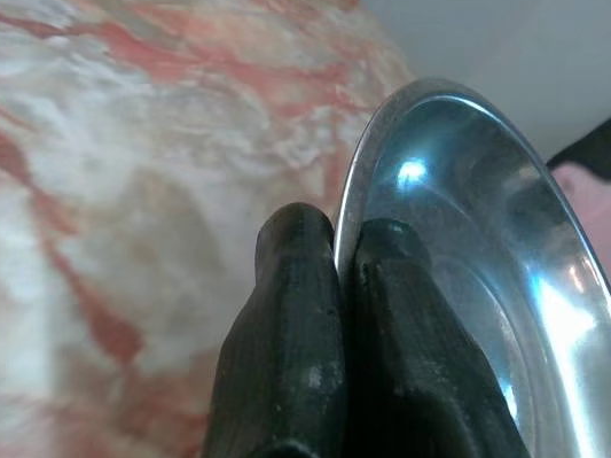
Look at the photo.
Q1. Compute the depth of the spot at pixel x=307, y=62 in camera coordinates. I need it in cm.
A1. Approximately 44.2 cm.

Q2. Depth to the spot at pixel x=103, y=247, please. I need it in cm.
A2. Approximately 18.2 cm.

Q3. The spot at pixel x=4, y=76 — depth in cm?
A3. Approximately 21.0 cm.

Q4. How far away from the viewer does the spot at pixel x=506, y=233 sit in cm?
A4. Approximately 20.7 cm.

